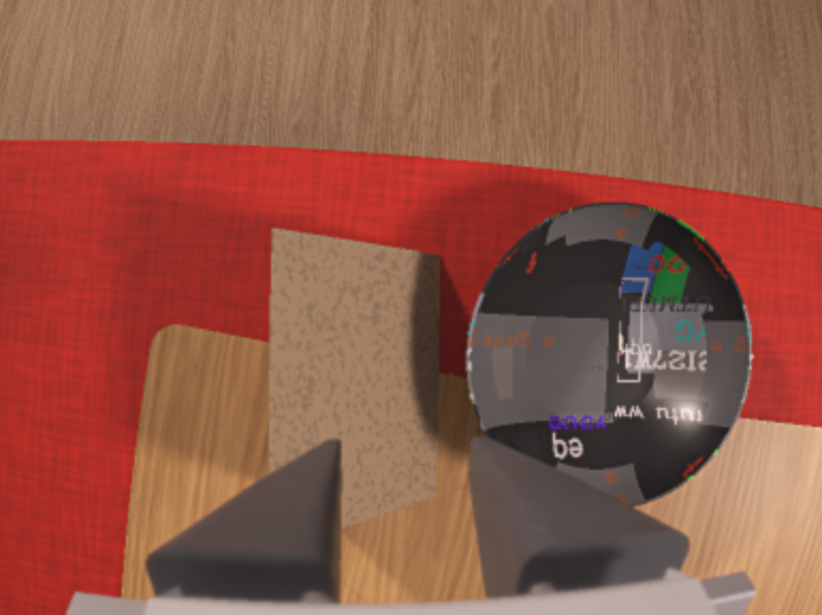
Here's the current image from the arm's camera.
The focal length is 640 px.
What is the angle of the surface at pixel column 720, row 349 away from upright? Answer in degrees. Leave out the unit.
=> 39
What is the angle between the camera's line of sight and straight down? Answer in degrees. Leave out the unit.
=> 2
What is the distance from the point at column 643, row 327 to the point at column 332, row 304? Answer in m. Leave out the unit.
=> 0.153
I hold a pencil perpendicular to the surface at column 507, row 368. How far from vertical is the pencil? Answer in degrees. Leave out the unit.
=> 40
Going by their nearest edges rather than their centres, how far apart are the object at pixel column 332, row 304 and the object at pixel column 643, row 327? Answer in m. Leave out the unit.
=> 0.028
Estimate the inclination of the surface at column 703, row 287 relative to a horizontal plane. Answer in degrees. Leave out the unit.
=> 51
